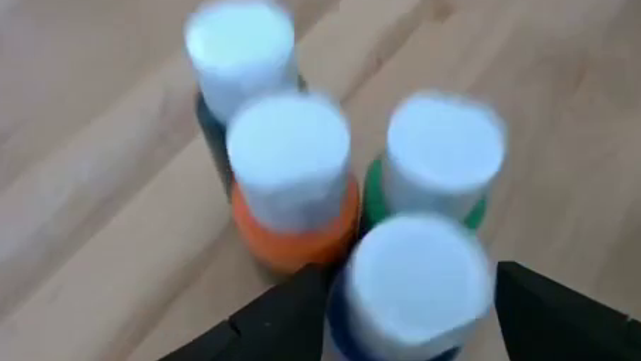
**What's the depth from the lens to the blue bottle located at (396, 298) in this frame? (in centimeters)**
8.4 centimetres.

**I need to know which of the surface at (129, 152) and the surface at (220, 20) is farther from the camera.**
The surface at (129, 152).

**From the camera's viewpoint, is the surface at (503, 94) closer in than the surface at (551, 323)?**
No.

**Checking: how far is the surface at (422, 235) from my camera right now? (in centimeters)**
8.9 centimetres.

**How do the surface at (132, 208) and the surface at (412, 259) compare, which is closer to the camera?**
The surface at (412, 259).

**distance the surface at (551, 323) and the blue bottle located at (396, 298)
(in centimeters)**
2.7 centimetres.

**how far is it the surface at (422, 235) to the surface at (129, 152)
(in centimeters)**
16.9 centimetres.

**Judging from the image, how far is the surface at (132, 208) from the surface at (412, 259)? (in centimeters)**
15.2 centimetres.

